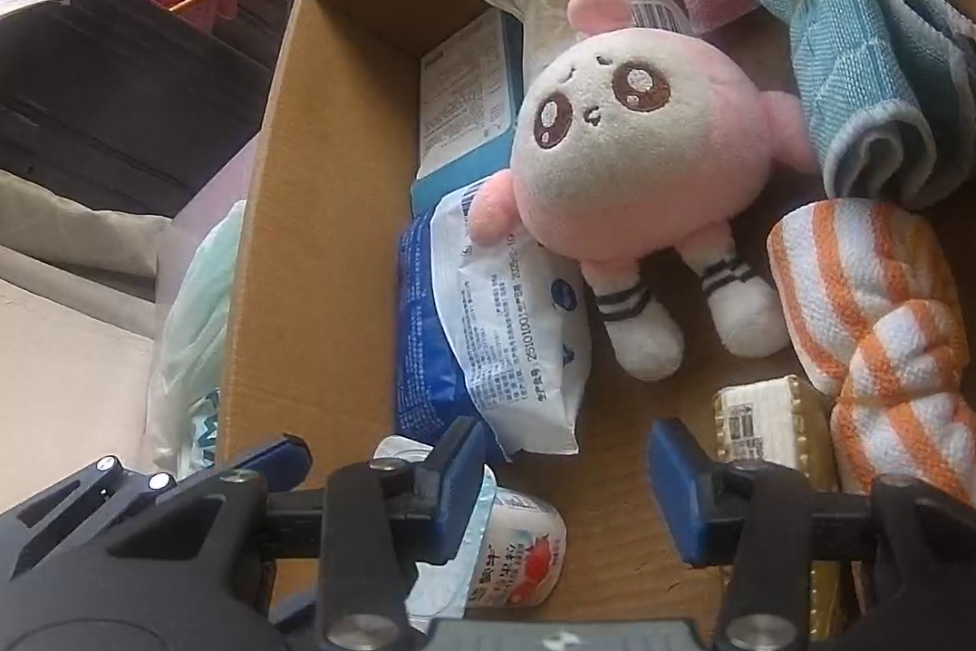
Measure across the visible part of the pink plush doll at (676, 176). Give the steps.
True size ≈ 10.0 cm
Opposite edges: (597, 305), (742, 71)
Size in pixels = √((742 − 597)² + (305 − 71)²) = 275 px
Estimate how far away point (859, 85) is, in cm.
17.4
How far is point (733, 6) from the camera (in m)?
0.28
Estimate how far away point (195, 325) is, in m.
0.32
